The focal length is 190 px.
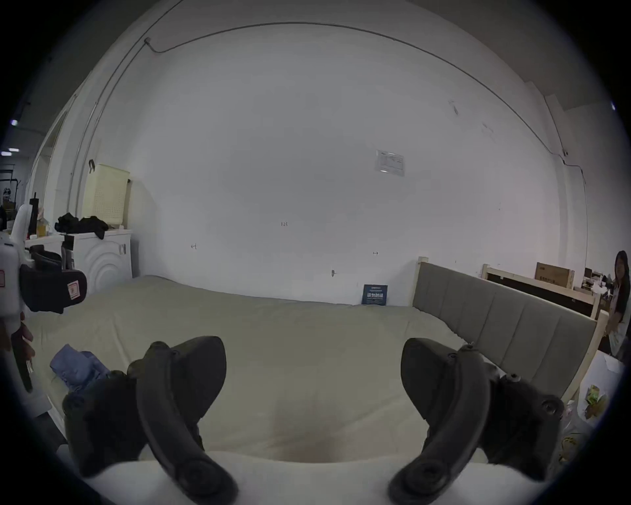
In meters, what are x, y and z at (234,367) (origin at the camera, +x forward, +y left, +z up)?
(0.457, 0.243, -0.342)

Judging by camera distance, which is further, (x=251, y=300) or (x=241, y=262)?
(x=241, y=262)

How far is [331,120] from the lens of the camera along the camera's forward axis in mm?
1073

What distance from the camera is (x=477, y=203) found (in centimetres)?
118.1

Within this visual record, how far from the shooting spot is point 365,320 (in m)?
0.896

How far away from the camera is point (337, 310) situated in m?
1.004

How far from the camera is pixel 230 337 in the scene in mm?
614

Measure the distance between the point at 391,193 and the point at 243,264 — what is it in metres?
1.081

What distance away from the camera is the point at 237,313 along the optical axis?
32.28 inches

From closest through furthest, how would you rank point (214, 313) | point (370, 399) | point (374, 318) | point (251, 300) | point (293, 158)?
point (370, 399) → point (214, 313) → point (374, 318) → point (251, 300) → point (293, 158)

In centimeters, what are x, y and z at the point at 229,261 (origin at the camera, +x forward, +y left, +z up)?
(113.5, 56.0, -5.3)

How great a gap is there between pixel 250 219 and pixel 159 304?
2.404 feet

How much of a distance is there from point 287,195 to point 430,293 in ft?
3.451

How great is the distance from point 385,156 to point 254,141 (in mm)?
892

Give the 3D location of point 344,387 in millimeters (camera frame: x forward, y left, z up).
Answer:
(437, -83, -380)

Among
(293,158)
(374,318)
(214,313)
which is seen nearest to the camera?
(214,313)

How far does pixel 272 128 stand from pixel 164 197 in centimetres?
94.8

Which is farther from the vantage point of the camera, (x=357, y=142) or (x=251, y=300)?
(x=357, y=142)

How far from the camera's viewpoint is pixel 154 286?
0.890m

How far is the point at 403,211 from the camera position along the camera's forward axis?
1.161 metres

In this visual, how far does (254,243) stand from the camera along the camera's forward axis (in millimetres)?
1133

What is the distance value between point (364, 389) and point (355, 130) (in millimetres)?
1398

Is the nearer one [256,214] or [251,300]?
[251,300]
